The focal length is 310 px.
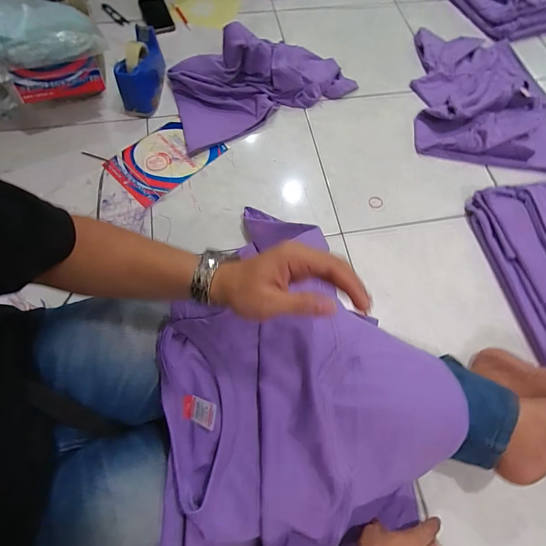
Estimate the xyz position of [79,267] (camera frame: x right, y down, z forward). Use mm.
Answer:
(-198, -5, 319)

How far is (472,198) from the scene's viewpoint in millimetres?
693

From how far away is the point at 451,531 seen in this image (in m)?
0.473

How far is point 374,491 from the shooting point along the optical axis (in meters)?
0.428

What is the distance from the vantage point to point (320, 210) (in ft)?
2.247

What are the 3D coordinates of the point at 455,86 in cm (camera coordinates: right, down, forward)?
(49.2, -50.2, 84.1)

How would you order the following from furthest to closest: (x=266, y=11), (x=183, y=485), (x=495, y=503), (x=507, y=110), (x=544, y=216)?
1. (x=266, y=11)
2. (x=507, y=110)
3. (x=544, y=216)
4. (x=495, y=503)
5. (x=183, y=485)

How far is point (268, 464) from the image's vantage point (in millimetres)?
376

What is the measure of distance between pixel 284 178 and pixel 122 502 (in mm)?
629

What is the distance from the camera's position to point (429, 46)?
840 millimetres

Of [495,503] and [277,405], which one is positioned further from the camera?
[495,503]

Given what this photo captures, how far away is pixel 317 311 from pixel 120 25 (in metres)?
1.028

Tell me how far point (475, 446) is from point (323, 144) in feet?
2.150

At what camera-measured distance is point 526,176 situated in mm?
738

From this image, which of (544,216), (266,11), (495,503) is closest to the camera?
(495,503)

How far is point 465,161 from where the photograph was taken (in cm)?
75.1

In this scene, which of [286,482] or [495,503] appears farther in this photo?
[495,503]

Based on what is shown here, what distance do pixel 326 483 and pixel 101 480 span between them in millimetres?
265

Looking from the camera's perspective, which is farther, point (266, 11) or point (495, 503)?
point (266, 11)

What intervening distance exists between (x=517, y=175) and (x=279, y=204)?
0.576m

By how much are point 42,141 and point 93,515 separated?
0.734m

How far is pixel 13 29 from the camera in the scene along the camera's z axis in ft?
1.857

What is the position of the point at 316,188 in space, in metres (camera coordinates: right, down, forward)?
(0.098, -0.192, 0.704)
